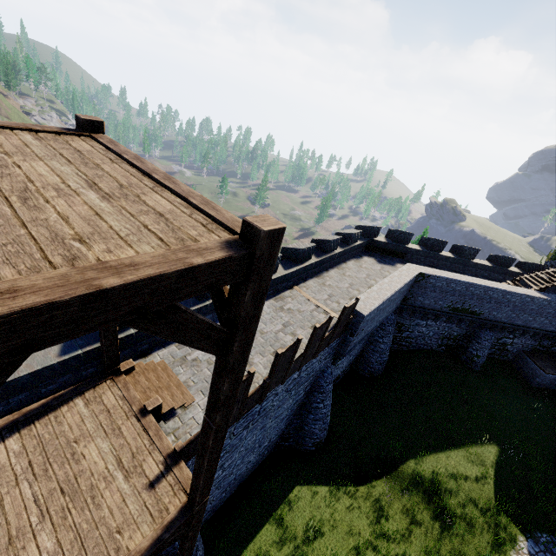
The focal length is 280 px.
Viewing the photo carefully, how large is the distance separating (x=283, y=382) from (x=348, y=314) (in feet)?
13.1

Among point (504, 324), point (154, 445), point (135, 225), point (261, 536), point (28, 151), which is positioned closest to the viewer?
point (135, 225)

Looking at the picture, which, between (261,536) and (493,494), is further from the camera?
(493,494)

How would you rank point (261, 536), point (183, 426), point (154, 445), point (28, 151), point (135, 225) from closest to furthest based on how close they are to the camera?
point (135, 225), point (28, 151), point (154, 445), point (183, 426), point (261, 536)

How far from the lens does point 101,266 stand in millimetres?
1703

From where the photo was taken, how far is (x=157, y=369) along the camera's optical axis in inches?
325

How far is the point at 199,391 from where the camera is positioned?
27.2ft

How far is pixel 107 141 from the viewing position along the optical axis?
163 inches

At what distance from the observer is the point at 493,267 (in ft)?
74.7

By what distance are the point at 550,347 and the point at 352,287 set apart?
67.5ft

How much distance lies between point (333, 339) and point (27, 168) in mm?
10870

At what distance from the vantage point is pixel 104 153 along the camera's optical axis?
149 inches

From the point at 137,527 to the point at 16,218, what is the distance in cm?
586

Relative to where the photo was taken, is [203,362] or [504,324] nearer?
[203,362]

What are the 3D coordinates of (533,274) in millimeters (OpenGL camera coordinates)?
(19744, 235, -21453)

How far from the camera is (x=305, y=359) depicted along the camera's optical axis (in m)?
10.1

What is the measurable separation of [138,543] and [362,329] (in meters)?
10.9

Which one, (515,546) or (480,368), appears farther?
(480,368)

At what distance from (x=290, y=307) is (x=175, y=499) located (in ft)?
27.7

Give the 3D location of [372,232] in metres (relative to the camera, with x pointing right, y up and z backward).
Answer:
(6.98, 3.38, -20.59)

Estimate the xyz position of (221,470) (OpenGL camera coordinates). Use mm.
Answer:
(-1984, -6814, -9844)

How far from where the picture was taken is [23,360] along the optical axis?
1.50m

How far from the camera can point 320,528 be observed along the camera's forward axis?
485 inches
